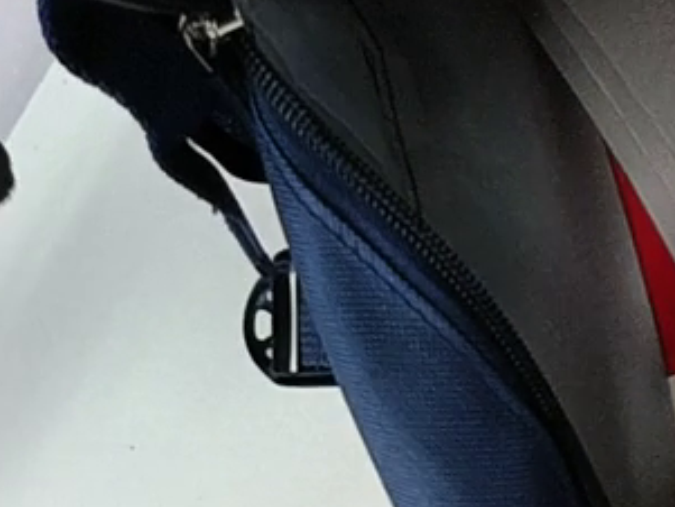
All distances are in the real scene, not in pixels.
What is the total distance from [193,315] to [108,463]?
80 mm

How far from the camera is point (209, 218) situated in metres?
0.373

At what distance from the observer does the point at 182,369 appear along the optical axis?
341mm

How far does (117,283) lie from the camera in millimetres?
385

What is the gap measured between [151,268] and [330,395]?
0.422ft

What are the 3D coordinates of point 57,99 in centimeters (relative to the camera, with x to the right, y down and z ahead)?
(-18.8, -10.7, 49.4)

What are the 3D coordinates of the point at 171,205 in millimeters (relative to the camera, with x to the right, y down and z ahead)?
(-85, -25, 390)

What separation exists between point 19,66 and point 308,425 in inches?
14.46

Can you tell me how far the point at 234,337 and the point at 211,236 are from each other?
0.058 m

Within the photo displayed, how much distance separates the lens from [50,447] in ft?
1.172

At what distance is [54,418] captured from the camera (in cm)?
36.5

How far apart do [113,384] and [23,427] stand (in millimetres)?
65

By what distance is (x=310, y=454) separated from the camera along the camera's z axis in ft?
0.958

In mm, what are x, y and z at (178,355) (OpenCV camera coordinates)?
(-72, 47, 345)

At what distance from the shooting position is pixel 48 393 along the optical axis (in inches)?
14.78

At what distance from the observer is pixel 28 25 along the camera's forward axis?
0.512 meters

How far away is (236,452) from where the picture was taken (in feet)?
1.009
